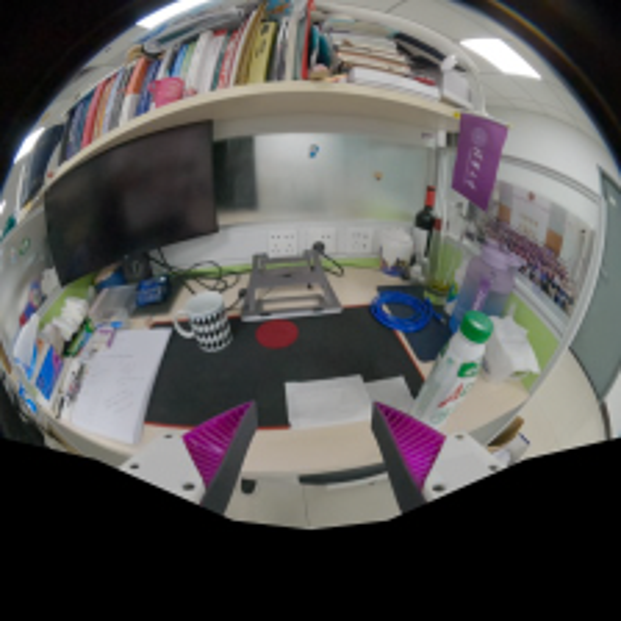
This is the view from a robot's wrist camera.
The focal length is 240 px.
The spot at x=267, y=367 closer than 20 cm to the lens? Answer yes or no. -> No
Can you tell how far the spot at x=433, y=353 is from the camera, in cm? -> 44.4 cm
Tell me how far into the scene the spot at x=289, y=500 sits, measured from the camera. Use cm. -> 93.5 cm
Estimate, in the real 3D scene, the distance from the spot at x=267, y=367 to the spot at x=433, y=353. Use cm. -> 33.0 cm
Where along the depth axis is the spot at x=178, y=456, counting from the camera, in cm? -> 7.4 cm
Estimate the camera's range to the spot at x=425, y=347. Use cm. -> 45.8 cm
